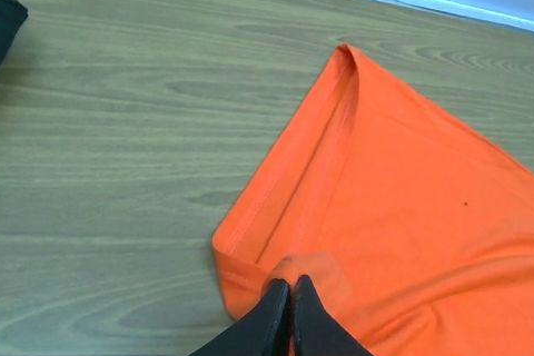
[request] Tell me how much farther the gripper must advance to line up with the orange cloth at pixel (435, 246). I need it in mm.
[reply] 135 mm more.
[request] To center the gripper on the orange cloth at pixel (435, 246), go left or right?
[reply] Right!
